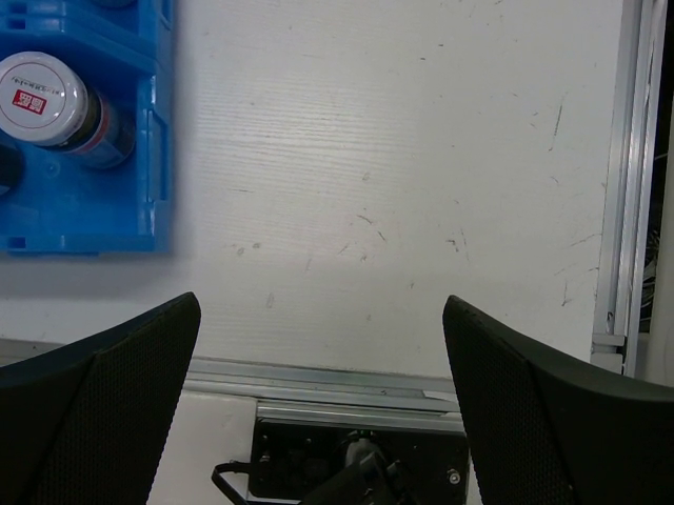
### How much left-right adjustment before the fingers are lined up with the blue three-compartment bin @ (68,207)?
23.6 centimetres to the left

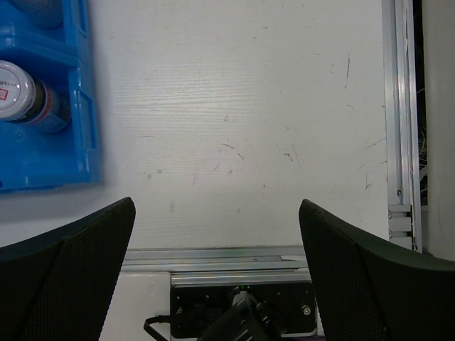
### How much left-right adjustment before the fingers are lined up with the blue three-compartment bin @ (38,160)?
25.3 centimetres to the left

